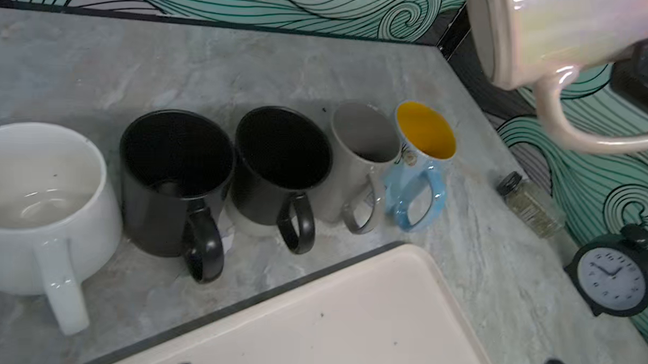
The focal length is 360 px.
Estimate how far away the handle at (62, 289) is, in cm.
23.0
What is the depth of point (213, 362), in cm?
29.2
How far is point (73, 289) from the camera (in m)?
0.224
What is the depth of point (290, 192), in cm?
29.8
